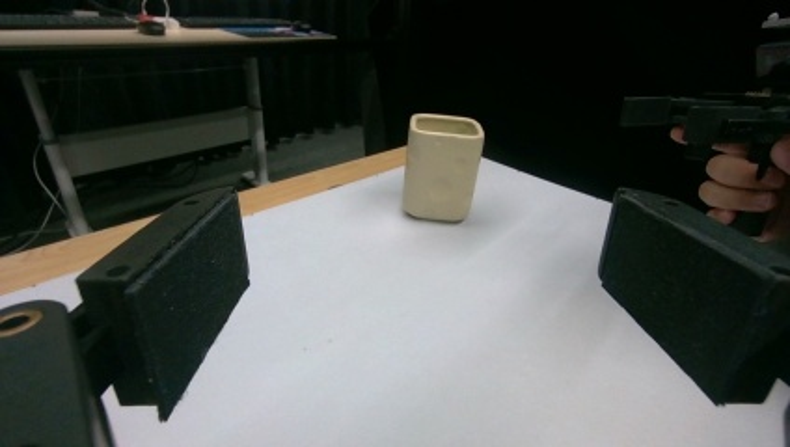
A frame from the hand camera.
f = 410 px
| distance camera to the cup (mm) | 442 |
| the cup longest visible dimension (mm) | 131 |
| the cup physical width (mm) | 80 |
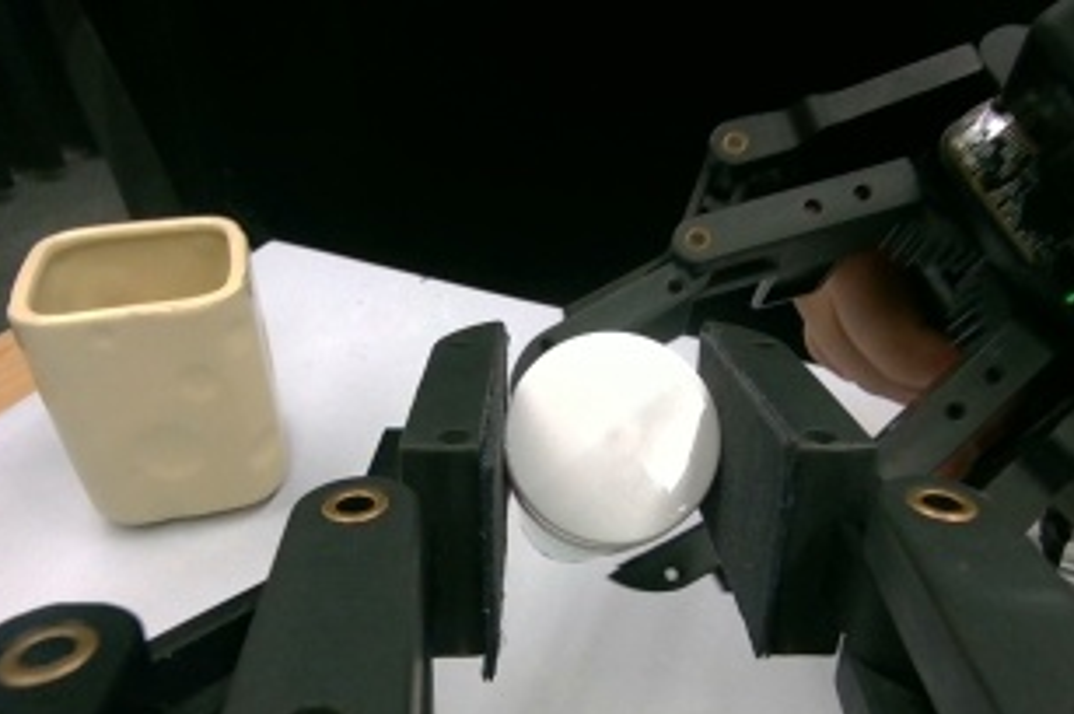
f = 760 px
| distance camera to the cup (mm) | 278 |
